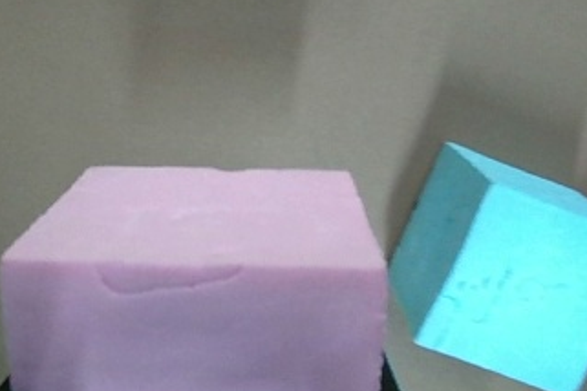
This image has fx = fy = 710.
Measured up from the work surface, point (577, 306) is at 2 inches.
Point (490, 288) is 2 inches above the work surface.
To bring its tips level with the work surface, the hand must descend 5 inches.
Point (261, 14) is 0 inches above the work surface.
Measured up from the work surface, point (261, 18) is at 0 inches.
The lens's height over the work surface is 11 inches.
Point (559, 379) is 2 inches above the work surface.
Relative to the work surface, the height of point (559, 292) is 2 inches.
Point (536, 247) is 2 inches above the work surface.
